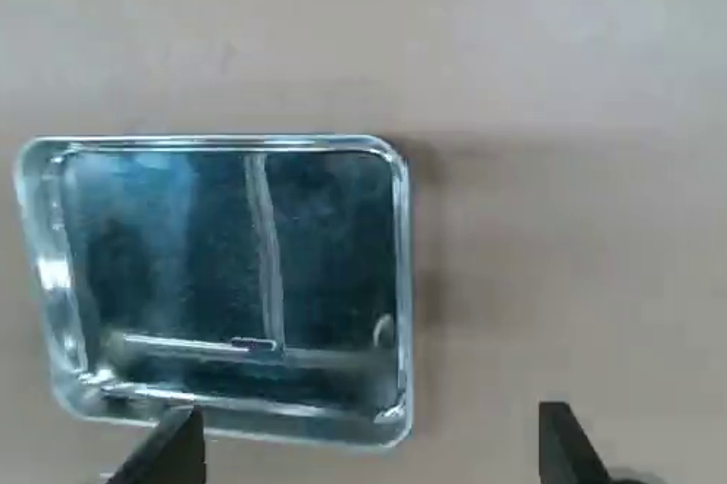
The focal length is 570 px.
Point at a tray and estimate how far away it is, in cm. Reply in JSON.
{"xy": [222, 279], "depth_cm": 38.5}
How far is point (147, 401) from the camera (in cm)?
41.4
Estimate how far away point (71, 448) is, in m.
0.448
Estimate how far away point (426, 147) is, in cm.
34.5
